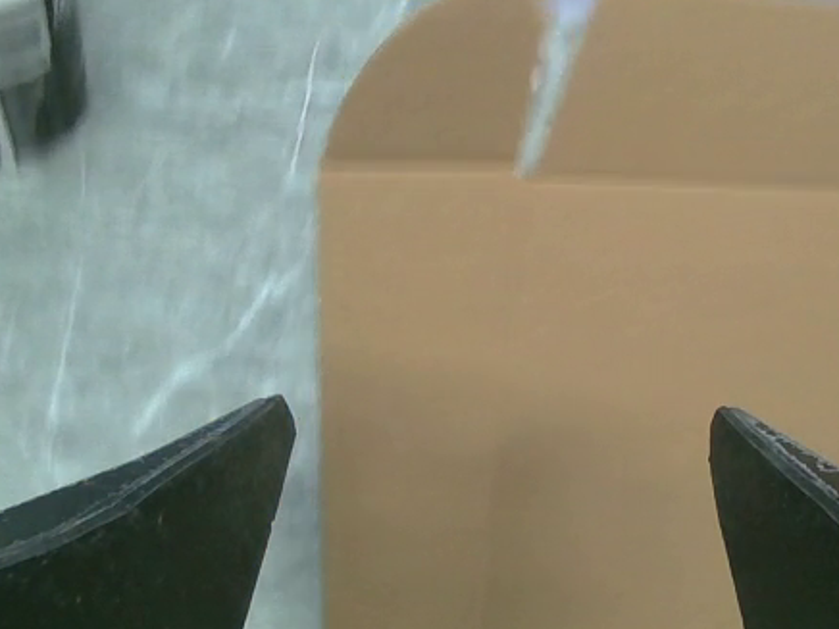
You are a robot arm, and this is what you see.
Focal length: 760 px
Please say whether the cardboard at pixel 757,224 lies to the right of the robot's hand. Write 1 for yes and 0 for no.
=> 1
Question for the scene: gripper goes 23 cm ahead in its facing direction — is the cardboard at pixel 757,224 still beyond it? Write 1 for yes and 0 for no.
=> 0
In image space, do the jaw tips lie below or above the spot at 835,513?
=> above
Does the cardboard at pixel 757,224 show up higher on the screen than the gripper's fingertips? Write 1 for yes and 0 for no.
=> 1
